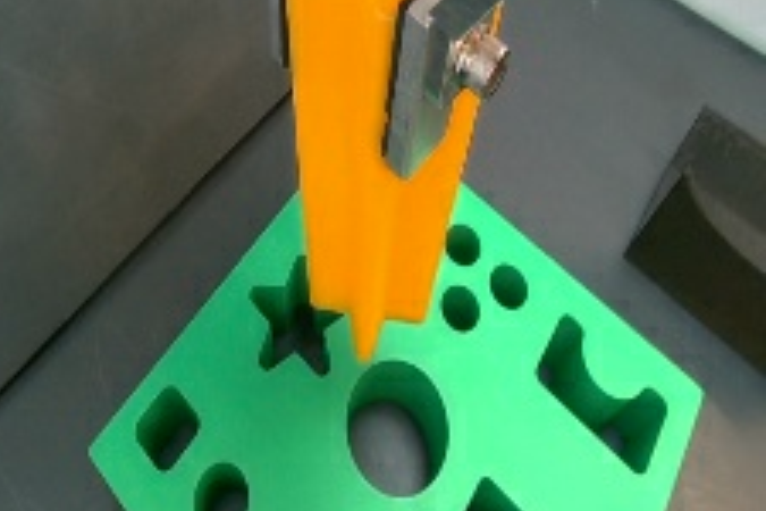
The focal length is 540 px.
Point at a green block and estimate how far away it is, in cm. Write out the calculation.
Location: (556, 434)
Edge pixels: (124, 407), (696, 407)
Size in the image = 696 - 124 = 572 px
Real size: about 30.0 cm
Distance = focal length * real size / size in the image = 540 * 30.0 / 572 = 28.3 cm
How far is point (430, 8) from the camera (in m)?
0.107
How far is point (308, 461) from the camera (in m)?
0.264
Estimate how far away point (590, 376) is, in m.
0.285
